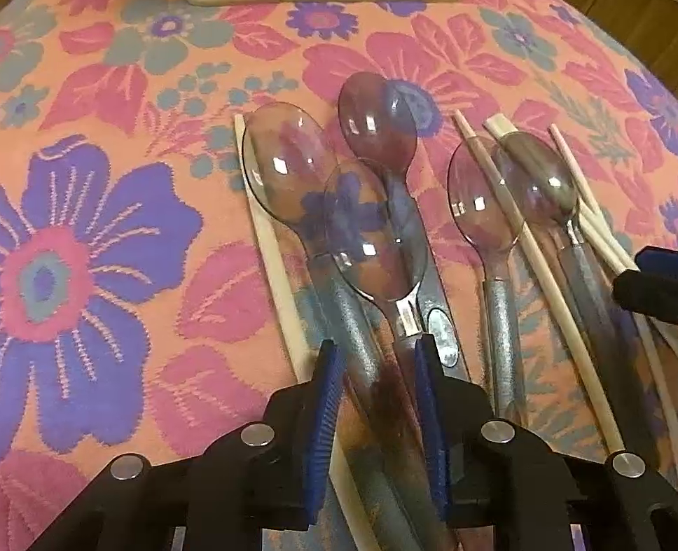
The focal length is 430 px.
Input: Which is closer to where the photo was taken from, point (573,326) or the flowered tablecloth at pixel (44,272)? Write n/a for anything that's not in the picture.
Output: flowered tablecloth at pixel (44,272)
Input: Depth estimate for point (471,225), please. Answer in cm.
Output: 15.9
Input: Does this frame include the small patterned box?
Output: nope
Input: I'd like to know the distance between point (155,120) and point (193,54). Answer in cm.
Output: 4.6
